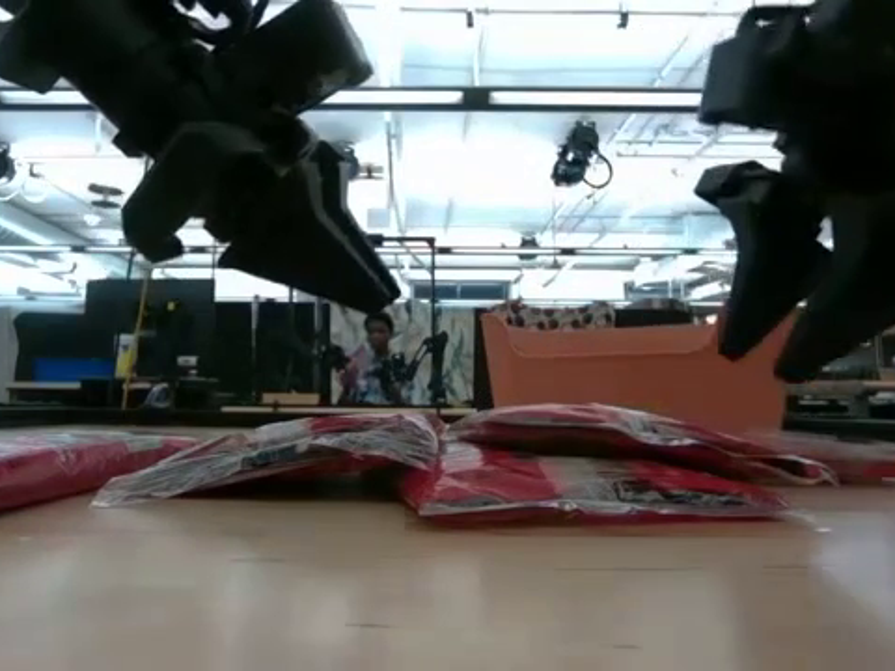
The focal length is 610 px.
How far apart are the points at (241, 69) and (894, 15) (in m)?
0.246
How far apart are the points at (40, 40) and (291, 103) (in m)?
0.114
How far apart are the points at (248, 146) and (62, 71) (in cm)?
14.3
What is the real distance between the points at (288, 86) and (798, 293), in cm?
26.0
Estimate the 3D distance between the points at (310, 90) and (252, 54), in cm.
3.0
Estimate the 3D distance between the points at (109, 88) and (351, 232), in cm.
12.7
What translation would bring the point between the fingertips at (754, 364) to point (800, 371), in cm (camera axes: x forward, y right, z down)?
-2.5, 0.5, 0.2
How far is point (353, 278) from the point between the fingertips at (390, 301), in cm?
3.0
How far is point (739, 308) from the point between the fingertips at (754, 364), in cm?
3.1
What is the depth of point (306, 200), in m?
0.264
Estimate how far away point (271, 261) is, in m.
0.276
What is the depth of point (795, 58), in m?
0.218
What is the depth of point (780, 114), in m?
0.248
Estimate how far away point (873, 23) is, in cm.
20.9
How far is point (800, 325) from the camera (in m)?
0.248
